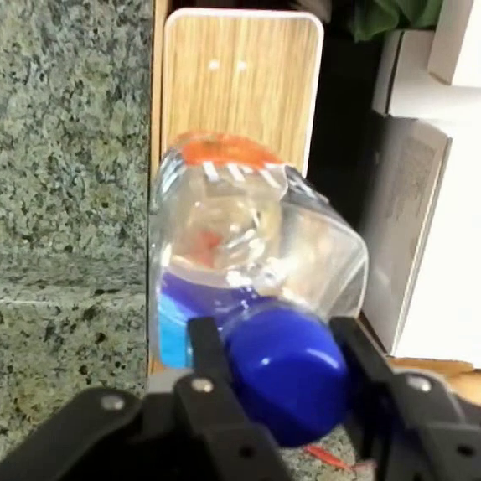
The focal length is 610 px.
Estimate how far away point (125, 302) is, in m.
0.50
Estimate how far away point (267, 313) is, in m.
0.15
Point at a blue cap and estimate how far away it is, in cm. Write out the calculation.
Pixel: (287, 365)
Opposite edges: (256, 312), (321, 437)
Size in the image = √((321 − 256)² + (437 − 312)²) = 141 px
Physical size ≈ 3.3 cm
Distance = focal length × physical size / size in the image = 610 × 3.3 / 141 = 14.3 cm
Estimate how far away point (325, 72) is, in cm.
43.3
